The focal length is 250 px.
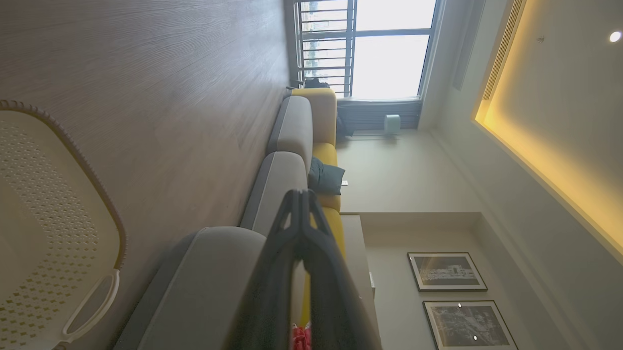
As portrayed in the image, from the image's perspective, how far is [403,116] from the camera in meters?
3.548

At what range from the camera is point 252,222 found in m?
1.284

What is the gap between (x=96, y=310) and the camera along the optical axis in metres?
0.346

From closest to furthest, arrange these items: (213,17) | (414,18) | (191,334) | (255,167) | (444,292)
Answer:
(191,334), (213,17), (255,167), (444,292), (414,18)

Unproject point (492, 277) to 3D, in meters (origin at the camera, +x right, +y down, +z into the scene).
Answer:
(1.575, 0.894, 2.144)

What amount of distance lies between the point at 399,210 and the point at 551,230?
3.775 ft

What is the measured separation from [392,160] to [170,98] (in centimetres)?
269.6

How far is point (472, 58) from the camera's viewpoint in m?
2.833

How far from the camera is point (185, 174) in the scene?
0.864 meters

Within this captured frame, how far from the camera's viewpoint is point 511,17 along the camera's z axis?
7.528 ft

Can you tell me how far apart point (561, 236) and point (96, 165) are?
2.726 m

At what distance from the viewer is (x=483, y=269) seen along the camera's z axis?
2199 millimetres

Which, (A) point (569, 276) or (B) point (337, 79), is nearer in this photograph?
(A) point (569, 276)

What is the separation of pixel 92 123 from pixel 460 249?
2.772m

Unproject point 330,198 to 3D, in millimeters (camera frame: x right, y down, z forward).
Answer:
(156, 200, 2083)

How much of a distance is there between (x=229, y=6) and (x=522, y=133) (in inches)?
107.84

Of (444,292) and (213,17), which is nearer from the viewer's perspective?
(213,17)

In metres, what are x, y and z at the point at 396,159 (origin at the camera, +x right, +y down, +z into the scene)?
(1.050, -0.191, 3.052)

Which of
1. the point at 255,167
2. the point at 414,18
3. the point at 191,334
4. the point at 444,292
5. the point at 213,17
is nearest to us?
the point at 191,334

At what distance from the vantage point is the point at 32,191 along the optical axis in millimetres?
349

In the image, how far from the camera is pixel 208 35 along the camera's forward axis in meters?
1.002

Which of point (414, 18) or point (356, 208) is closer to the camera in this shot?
point (356, 208)

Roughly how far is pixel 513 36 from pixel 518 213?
1.783 metres
